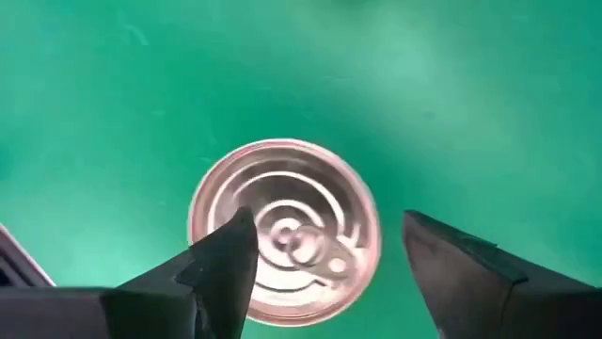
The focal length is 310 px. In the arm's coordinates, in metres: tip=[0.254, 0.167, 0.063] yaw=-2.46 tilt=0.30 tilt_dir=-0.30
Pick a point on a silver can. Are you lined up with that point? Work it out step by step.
Silver can: at (283, 177)
Going straight down, the gripper lands at: (338, 207)
Gap right in the image ≈ -0.023 m
Gap up in the image ≈ 0.012 m
Image right, in the arm's axes = (cos(yaw), sin(yaw)) = (cos(-2.46), sin(-2.46)) = (-0.777, -0.630)
Image up, in the arm's axes = (-sin(yaw), cos(yaw)) = (0.630, -0.777)
Move = gap right * image right + gap up * image up = -0.023 * (-0.777, -0.630) + 0.012 * (0.630, -0.777) = (0.025, 0.005) m
New position = tip + move = (0.254, 0.167) + (0.025, 0.005) = (0.279, 0.172) m
Length of the move = sqrt(0.025^2 + 0.005^2) = 0.025 m
Lined up (within 0.02 m)? 0.025 >= 0.02, so no
